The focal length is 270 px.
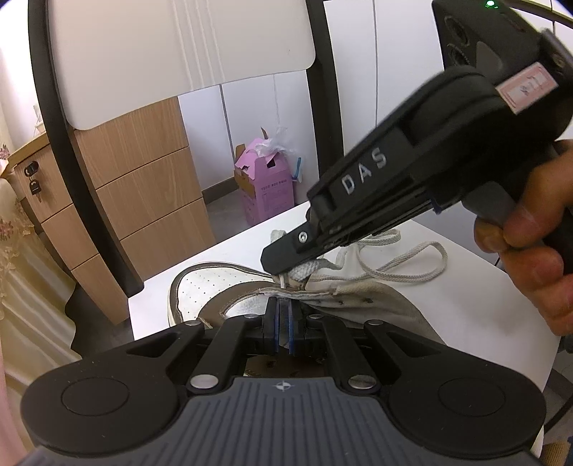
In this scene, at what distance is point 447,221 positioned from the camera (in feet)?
1.643

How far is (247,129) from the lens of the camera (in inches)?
37.44

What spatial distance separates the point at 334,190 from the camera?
0.096m

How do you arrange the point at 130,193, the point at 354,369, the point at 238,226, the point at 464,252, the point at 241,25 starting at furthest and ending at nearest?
the point at 238,226
the point at 130,193
the point at 464,252
the point at 241,25
the point at 354,369

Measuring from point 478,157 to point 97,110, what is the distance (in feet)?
0.936

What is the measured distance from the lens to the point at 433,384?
52 millimetres

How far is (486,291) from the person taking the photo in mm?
211

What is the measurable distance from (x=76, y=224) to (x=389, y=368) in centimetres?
63.4

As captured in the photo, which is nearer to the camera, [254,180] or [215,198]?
[254,180]

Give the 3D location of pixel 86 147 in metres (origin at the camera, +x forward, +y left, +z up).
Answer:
(0.415, 0.400, 0.187)

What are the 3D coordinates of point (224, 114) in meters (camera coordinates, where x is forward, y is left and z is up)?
(1.029, 0.247, 0.530)

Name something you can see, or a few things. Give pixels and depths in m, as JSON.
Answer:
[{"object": "white table", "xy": [484, 305], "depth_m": 0.201}, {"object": "shoe", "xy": [201, 287], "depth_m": 0.188}]

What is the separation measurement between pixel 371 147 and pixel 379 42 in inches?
20.26

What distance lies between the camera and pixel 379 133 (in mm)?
75

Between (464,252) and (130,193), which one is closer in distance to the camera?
(464,252)

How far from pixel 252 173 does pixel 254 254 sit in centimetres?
53.7

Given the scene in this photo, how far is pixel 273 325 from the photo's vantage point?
10.4cm

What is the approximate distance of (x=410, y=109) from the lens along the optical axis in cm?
6.5
